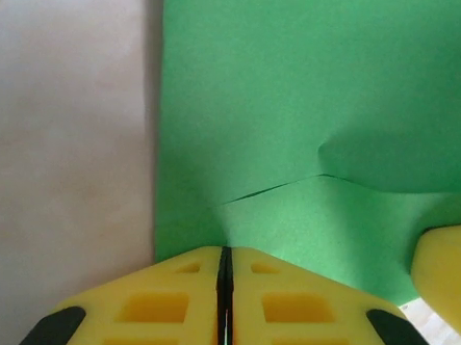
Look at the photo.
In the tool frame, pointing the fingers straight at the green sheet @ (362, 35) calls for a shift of 30 mm to the right and 49 mm up.
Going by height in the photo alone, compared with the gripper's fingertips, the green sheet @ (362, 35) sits higher.
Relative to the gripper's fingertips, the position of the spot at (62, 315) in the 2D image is lower.
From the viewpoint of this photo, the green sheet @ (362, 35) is 90 mm away.
